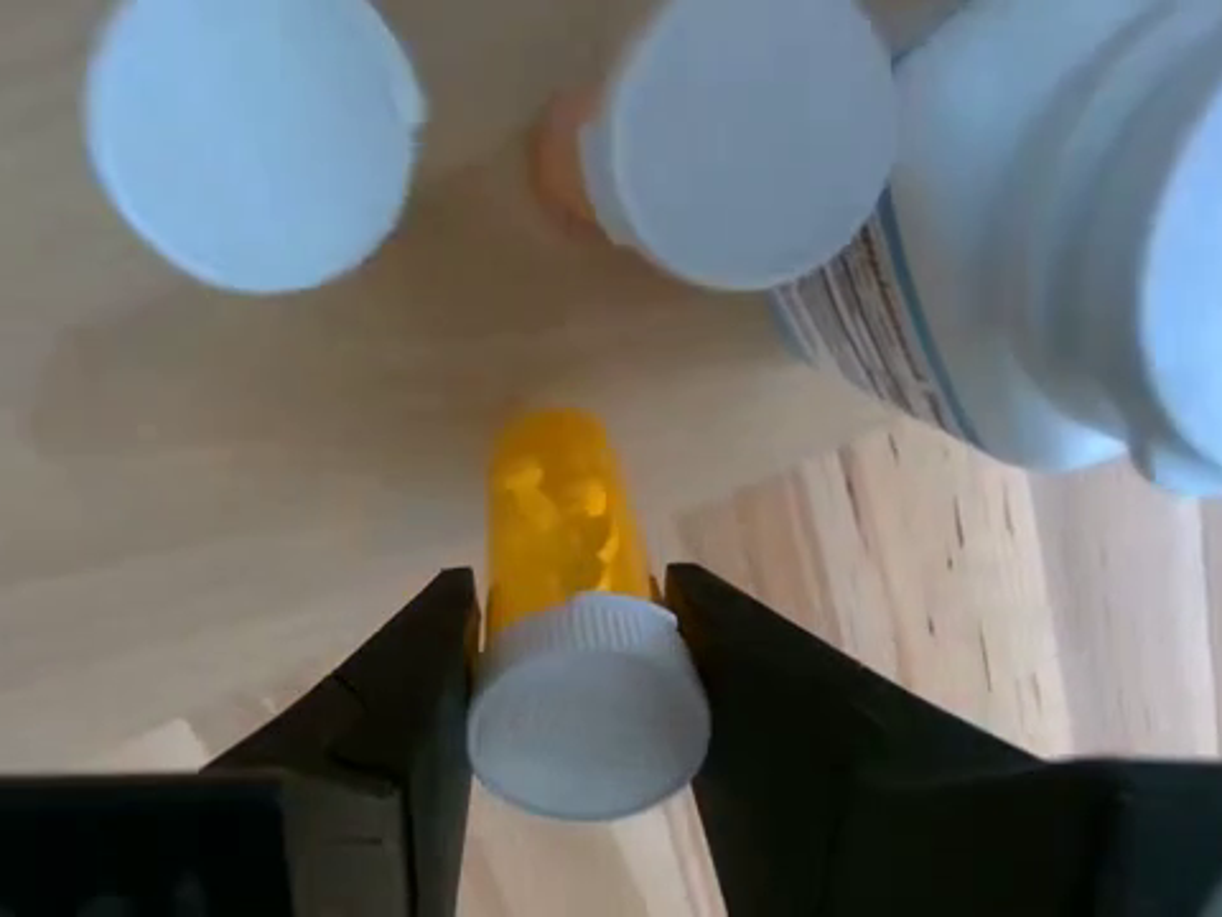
* **more distant: the big white bottle or the white cap:** white cap
* **the white cap_width (cm):** 2.3
